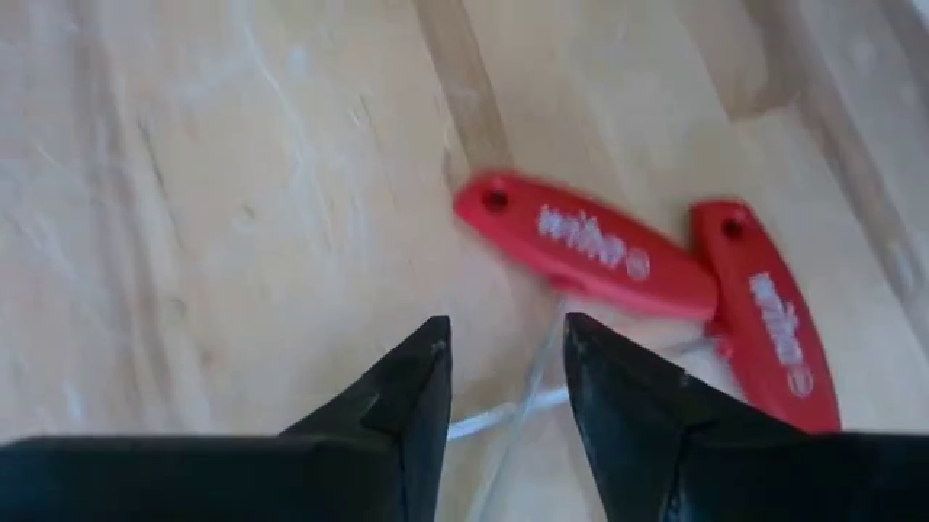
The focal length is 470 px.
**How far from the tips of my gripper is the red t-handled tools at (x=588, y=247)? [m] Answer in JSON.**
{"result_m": 0.037}

